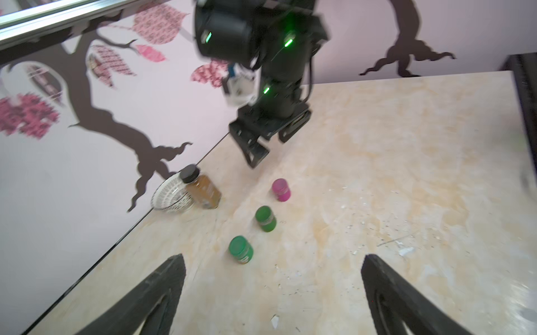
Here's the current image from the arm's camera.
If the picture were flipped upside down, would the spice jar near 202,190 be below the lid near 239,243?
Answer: Yes.
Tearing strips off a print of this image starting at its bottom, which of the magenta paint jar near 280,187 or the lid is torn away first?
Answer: The lid.
